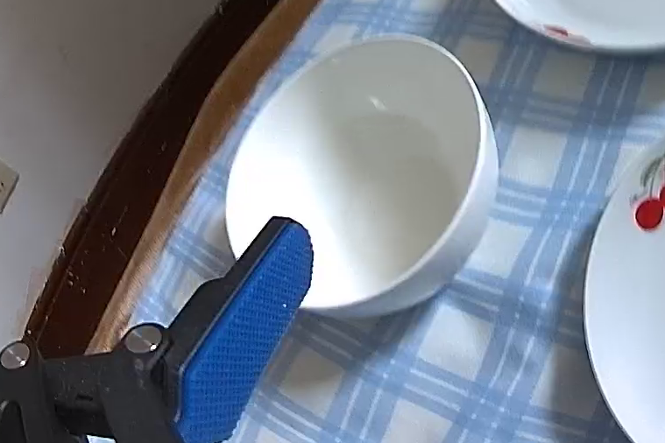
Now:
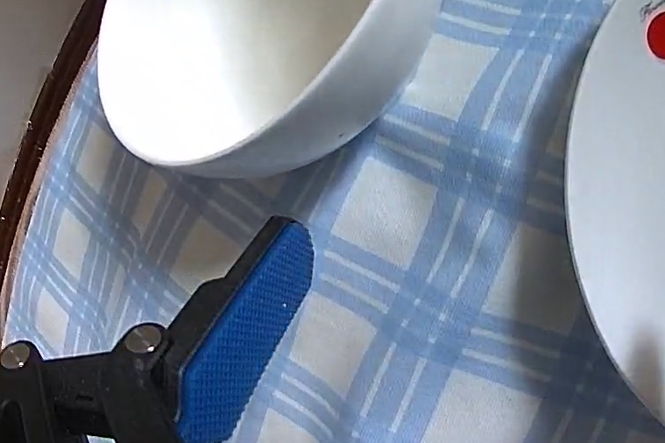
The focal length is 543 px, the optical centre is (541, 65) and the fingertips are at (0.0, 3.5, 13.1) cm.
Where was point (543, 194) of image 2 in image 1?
[569, 324]
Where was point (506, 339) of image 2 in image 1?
[547, 423]
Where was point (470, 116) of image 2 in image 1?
[516, 275]
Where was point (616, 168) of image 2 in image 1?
[618, 303]
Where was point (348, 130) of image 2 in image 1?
[432, 288]
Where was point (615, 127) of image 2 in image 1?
[617, 275]
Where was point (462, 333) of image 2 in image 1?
[515, 419]
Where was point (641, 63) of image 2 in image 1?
[633, 233]
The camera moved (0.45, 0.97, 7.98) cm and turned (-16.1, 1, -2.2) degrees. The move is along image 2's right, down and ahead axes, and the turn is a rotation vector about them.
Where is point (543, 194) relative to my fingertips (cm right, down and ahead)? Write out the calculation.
Same point in image 1: (569, 324)
Lens distortion: too large to triangulate
Estimated depth ~ 15.8 cm
Right of the camera = (x - centre x) * depth / focal length = (543 - 541) * 15.8 / 543 = 0.1 cm
Down from the camera = (y - centre y) * depth / focal length = (194 - 65) * 15.8 / 543 = 3.8 cm
From the fingertips = (right, down, depth) - fingertips = (0.1, 3.8, 15.8) - (0.0, 3.5, 13.1) = (0.1, 0.3, 2.7) cm
Would closing now pinch that exact spot? no
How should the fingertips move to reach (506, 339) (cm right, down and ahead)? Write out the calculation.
Same point in image 1: (547, 423)
Lens distortion: too large to triangulate
Estimated depth ~ 14.6 cm
Right of the camera ~ -1.0 cm
Down from the camera ~ 8.1 cm
From the fingertips = (right, down, depth) - fingertips = (-1.0, 8.1, 14.6) - (0.0, 3.5, 13.1) = (-1.0, 4.6, 1.5) cm
Would closing now pinch that exact spot? no
